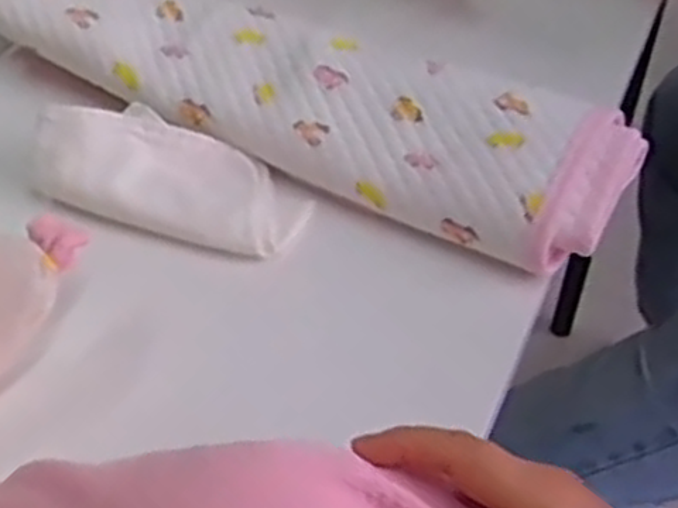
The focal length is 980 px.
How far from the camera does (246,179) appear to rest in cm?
57.0

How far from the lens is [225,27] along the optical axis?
24.12 inches

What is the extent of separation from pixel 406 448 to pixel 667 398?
0.500 m

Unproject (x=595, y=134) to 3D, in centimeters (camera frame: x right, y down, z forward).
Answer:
(14.0, -6.5, 54.0)

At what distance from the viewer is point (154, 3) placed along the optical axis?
0.630 metres

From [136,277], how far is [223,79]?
14.4 cm

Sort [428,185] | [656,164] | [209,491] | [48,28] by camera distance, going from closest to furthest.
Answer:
1. [209,491]
2. [428,185]
3. [48,28]
4. [656,164]

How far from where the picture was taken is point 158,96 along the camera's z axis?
596 millimetres

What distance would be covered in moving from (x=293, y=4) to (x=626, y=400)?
42.1 centimetres

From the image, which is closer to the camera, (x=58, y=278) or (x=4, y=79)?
(x=58, y=278)

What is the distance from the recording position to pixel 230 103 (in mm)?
582

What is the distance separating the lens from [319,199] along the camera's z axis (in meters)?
0.569

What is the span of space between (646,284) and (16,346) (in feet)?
2.968

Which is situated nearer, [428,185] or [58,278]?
[58,278]

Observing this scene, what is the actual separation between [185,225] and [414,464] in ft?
0.782

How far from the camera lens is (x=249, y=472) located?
1.079ft

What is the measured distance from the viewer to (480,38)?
2.356 ft

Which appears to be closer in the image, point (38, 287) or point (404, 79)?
point (38, 287)

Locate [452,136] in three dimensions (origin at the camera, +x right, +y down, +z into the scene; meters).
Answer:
(0.062, -0.065, 0.544)

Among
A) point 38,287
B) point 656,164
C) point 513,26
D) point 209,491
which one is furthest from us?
point 656,164

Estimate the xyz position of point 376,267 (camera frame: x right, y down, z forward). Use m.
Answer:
(0.021, 0.007, 0.543)

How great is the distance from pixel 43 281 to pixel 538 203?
0.251 metres

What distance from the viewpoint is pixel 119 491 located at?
0.344 meters
